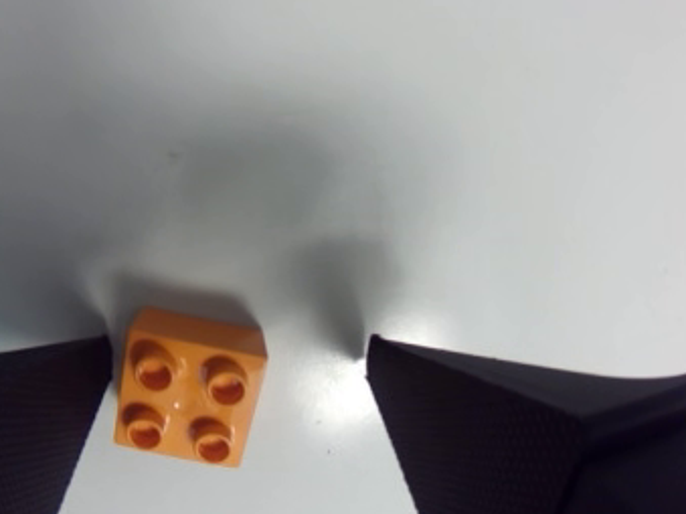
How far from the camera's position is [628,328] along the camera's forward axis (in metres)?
0.15

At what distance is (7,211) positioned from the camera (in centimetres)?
9.6

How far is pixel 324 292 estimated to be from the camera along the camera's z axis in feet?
0.39

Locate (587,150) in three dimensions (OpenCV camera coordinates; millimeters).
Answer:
(82, -32, 134)

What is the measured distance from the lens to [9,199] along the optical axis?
95 mm

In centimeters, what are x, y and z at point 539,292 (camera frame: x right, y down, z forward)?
(6.3, 1.2, 13.7)

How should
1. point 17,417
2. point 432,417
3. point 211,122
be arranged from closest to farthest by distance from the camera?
1. point 17,417
2. point 432,417
3. point 211,122

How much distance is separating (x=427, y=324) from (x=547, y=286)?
0.142 feet

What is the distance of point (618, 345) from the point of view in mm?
152

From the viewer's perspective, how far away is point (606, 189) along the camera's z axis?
0.453 ft

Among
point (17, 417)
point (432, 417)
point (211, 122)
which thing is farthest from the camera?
point (211, 122)

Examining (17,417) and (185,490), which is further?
(185,490)

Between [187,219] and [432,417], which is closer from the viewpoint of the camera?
[432,417]

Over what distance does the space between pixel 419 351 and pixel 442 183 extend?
0.167 ft

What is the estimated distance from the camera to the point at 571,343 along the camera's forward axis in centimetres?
14.4

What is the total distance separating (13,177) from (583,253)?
0.17 m

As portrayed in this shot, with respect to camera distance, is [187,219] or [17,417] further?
[187,219]

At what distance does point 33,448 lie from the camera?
0.203 feet

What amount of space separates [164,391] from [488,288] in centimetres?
9.2

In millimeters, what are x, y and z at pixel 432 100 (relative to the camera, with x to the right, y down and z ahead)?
(25, -41, 118)

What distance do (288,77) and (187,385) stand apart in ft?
0.25

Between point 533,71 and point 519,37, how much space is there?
0.01 m

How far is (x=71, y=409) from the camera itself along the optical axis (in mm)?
78
